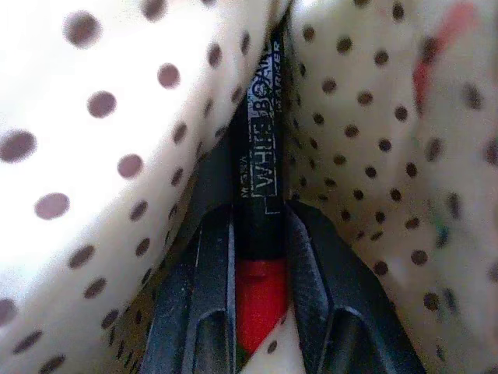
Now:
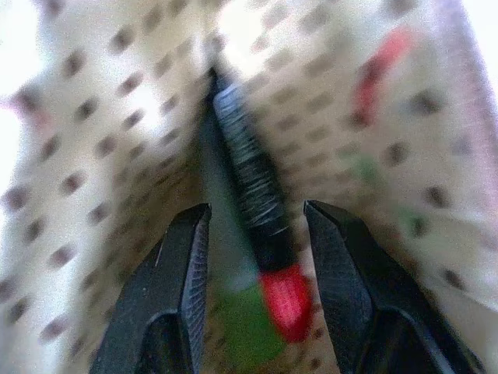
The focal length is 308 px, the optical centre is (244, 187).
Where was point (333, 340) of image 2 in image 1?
on the gripper
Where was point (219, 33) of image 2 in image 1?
out of view
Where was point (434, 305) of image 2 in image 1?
on the gripper
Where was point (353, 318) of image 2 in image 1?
on the gripper
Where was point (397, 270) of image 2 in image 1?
on the gripper
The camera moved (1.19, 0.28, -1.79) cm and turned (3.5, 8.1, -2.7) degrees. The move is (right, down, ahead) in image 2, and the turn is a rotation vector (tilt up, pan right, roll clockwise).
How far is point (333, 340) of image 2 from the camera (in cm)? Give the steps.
In image 1: it moves with the camera, so can't triangulate
Depth ≈ 7.8 cm
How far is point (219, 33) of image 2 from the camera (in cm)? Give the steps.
In image 1: out of view, so can't triangulate
Depth ≈ 9.5 cm
